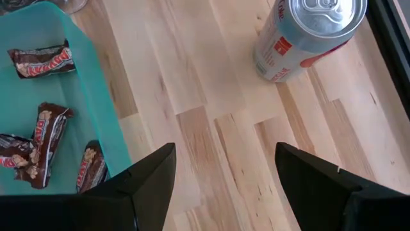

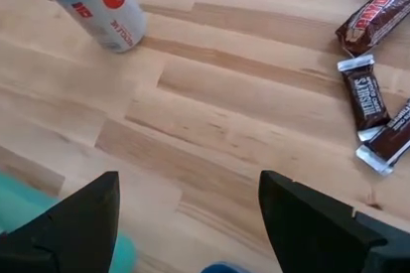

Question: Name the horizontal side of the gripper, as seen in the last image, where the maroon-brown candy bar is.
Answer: Right

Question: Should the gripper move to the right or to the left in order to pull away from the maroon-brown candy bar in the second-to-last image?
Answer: Right

